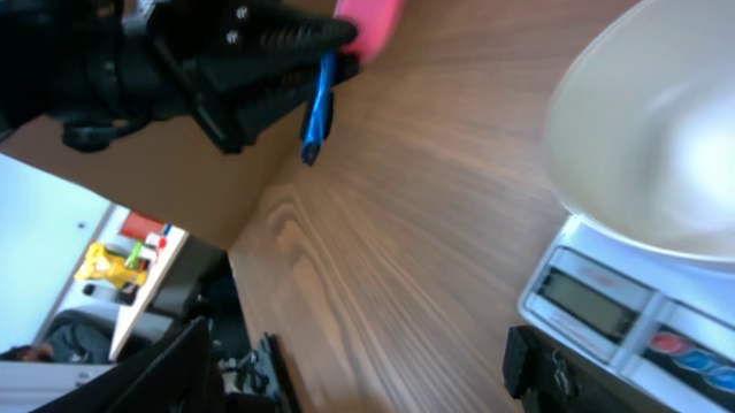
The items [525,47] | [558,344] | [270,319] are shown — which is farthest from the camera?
[270,319]

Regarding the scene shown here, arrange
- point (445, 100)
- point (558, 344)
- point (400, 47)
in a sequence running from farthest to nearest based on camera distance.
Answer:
point (400, 47), point (445, 100), point (558, 344)

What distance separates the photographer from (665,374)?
20.6 centimetres

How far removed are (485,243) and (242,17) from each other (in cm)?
27.3

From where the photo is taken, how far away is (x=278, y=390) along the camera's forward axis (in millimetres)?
467

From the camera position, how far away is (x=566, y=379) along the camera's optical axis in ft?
0.23

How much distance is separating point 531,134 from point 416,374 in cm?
25.8

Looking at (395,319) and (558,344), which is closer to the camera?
(558,344)

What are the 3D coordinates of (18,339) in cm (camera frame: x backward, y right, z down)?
(-215.4, -204.7, 78.4)

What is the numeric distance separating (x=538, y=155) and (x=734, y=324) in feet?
0.64

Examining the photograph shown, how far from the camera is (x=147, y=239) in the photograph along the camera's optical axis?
217.2 cm

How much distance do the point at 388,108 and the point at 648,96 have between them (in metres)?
0.41

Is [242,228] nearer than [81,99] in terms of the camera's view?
No

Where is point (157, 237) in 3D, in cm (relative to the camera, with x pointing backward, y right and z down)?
(-219.3, -125.1, 18.5)

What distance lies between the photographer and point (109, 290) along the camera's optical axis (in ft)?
6.90

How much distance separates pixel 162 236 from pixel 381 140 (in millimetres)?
2072

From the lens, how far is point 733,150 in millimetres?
208

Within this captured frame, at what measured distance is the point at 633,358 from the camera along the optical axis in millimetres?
220

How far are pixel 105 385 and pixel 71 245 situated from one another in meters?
2.71

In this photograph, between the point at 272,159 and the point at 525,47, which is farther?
the point at 272,159

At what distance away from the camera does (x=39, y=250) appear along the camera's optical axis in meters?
2.10

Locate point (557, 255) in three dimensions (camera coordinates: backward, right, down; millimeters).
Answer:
(-275, 140, 36)

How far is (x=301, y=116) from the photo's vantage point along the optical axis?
869mm
